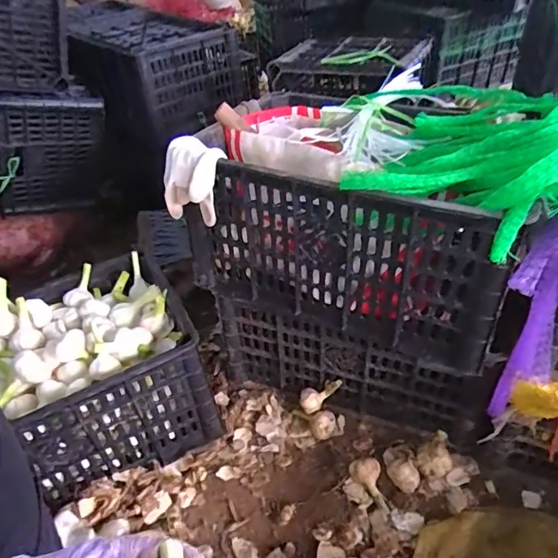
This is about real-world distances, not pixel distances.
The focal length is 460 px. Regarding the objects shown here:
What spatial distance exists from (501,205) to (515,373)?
22.3 centimetres

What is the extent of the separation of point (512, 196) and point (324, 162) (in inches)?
9.43

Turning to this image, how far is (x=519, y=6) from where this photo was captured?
1.143 m

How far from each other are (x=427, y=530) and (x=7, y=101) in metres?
1.104

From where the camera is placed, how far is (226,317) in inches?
29.29

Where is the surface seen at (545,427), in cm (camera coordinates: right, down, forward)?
(36.6, 20.4, 62.8)

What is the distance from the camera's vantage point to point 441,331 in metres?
0.562

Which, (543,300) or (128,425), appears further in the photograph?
(128,425)

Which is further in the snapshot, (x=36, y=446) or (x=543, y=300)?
(x=36, y=446)

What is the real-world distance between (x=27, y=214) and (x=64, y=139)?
0.210 metres

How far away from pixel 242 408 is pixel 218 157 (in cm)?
44.0

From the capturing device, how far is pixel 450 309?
536 millimetres

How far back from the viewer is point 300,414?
0.789 meters

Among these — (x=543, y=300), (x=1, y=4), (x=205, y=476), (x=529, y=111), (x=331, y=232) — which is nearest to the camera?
(x=543, y=300)

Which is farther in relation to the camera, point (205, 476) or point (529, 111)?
point (205, 476)

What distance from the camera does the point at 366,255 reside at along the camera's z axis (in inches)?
21.83

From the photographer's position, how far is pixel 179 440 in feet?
2.439

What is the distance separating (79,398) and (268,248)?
0.314 m

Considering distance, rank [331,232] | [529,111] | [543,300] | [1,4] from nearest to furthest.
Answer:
[543,300]
[331,232]
[529,111]
[1,4]

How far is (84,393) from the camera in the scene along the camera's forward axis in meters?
0.588

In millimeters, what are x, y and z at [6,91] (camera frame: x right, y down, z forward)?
(-574, -395, 962)

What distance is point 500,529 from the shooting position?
2.138ft

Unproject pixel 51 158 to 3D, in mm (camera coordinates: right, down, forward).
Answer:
(-542, -287, 1085)
